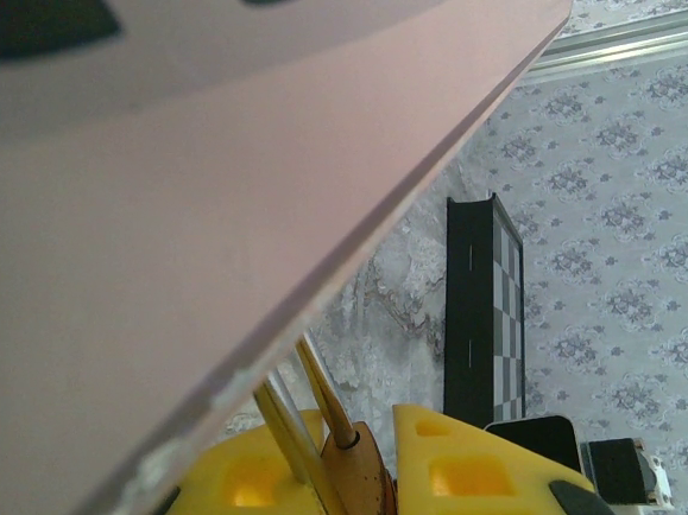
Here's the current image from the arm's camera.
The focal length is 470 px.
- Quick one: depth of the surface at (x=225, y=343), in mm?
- 46 mm
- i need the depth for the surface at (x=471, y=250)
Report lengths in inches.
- 15.7 in
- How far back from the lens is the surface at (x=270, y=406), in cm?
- 6.2 cm
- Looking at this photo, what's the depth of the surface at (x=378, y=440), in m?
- 0.267 m
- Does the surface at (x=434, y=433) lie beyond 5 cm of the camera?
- yes
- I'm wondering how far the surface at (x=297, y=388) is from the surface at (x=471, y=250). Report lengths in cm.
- 24.6 cm
